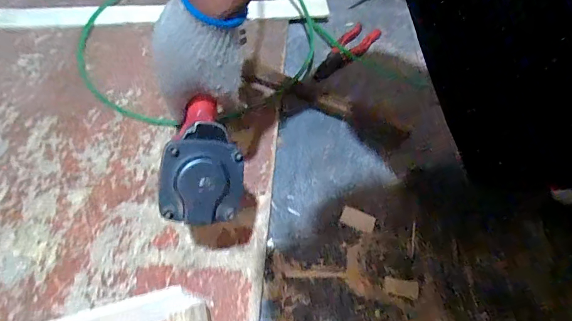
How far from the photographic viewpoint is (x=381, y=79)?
2.328ft

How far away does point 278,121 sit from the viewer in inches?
24.48

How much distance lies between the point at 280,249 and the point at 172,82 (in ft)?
0.841

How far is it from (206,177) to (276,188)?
215 millimetres

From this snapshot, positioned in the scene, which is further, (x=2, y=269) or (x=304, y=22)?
(x=304, y=22)

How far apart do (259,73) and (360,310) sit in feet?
1.393

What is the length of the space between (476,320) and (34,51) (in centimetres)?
88.0

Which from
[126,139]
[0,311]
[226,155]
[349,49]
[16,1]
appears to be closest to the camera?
[226,155]

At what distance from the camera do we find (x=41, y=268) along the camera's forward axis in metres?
0.458

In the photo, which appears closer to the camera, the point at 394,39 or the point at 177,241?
the point at 177,241

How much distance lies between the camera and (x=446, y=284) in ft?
1.502

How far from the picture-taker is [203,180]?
341mm

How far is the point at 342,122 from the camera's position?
63.5cm

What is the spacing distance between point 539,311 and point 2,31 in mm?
1054

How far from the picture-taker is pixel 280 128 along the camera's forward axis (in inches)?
24.23

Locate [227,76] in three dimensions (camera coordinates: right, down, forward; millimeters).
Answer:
(-55, -80, 353)

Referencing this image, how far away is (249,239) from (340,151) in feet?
0.693

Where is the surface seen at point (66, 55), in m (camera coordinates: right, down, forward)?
(-0.430, -0.206, 0.730)

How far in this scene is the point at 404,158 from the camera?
574mm

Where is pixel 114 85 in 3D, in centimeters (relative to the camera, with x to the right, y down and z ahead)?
(-31.6, -13.8, 68.4)

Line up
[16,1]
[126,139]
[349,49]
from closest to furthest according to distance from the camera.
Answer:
1. [126,139]
2. [349,49]
3. [16,1]

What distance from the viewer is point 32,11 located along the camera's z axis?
0.817 meters
